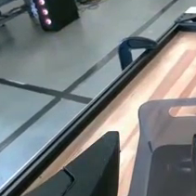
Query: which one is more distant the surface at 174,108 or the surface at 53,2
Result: The surface at 53,2
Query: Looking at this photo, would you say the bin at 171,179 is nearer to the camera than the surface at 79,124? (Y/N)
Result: Y
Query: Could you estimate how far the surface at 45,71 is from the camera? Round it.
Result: 2.8 meters
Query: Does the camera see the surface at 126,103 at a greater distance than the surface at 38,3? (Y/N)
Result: N
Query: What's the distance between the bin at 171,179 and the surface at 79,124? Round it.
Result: 0.2 meters
